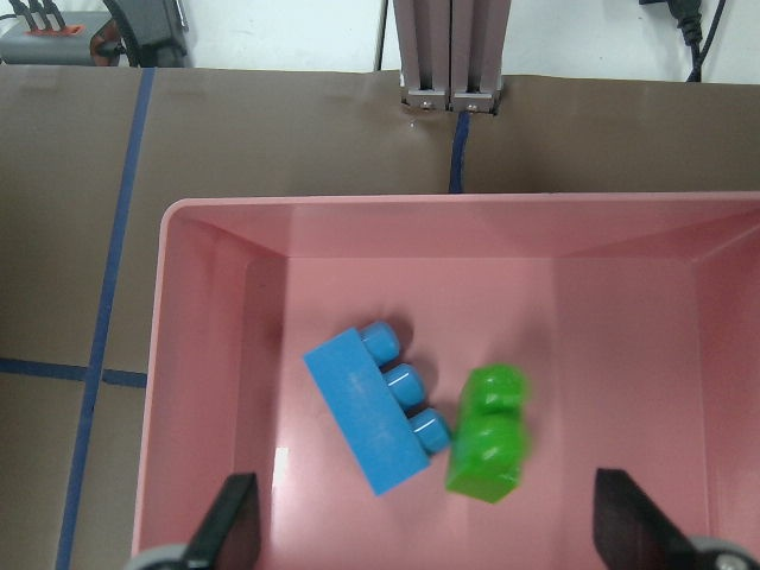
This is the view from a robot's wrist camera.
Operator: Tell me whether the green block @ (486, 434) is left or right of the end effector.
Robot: Right, as far as I can tell.
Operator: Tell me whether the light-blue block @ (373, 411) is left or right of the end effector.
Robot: Left, as far as I can tell.
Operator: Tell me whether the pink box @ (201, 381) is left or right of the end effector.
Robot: Left, as far as I can tell.
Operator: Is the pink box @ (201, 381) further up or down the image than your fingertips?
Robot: In the image, the pink box @ (201, 381) appears further up.
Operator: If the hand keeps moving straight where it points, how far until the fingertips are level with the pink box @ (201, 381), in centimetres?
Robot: Looks like 17.1 cm.
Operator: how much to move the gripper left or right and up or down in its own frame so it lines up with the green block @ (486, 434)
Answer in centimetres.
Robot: You'd move 4.4 cm right and 3.9 cm down.
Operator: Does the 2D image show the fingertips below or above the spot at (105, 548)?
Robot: The fingertips appear above the spot at (105, 548) in the 2D image.
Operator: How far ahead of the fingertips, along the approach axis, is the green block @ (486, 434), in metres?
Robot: 0.137 m in the pointing direction.
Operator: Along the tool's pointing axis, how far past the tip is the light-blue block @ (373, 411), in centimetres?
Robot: 17.1 cm along the approach axis.
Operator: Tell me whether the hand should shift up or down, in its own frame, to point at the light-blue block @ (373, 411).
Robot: The gripper should go down.
